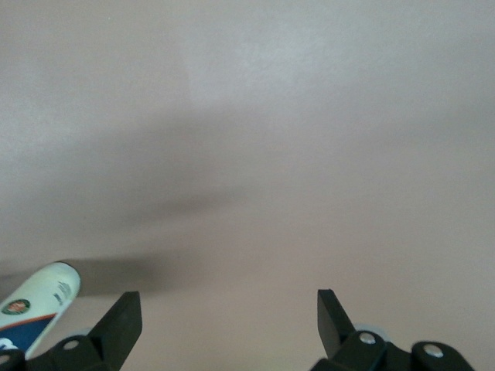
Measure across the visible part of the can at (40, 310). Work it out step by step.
Actual size ≈ 7.1 cm
Edges: (15, 291), (55, 322)
Apparent size = √((55 − 15)² + (322 − 291)²) = 51 px
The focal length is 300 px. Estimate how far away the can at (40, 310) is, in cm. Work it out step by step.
Depth = focal length × actual size ÷ apparent size = 300 × 7.1 ÷ 51 = 41.8 cm
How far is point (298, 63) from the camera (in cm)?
42.7
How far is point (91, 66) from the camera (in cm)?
41.3
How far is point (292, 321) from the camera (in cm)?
56.7
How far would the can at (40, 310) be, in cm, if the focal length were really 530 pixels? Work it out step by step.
Depth = focal length × actual size ÷ apparent size = 530 × 7.1 ÷ 51 = 73.8 cm
